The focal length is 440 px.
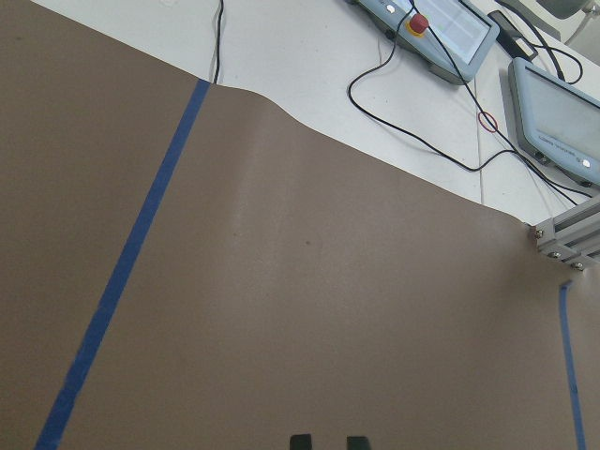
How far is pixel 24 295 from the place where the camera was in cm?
25.1

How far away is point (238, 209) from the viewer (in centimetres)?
33.4

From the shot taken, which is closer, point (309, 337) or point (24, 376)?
point (24, 376)

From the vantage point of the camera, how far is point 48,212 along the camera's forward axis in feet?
0.906

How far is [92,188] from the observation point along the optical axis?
0.295m

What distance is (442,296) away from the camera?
38.1 centimetres

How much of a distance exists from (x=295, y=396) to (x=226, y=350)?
2.19 inches

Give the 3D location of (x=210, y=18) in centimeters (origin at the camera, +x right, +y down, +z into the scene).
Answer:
(-11.7, -27.2, 56.6)

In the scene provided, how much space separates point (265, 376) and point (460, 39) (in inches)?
27.15

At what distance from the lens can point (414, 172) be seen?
0.598 metres

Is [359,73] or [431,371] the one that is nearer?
[431,371]

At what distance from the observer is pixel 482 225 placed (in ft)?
1.454

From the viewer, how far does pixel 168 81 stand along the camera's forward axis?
14.20 inches

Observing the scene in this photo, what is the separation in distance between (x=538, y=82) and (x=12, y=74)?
0.825m

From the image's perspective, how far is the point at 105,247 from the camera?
0.281m

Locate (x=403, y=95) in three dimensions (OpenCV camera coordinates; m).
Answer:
(0.157, -0.202, 0.664)

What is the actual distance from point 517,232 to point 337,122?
10.24 inches

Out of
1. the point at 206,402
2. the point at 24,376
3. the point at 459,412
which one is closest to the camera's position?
the point at 24,376

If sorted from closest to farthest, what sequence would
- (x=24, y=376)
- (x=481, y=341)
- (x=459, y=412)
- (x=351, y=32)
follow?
(x=24, y=376), (x=459, y=412), (x=481, y=341), (x=351, y=32)

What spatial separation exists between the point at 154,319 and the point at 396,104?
0.500 m

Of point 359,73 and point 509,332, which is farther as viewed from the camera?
point 359,73

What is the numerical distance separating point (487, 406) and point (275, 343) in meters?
0.186

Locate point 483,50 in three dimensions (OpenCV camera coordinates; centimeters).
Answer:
(32.0, -31.1, 76.3)
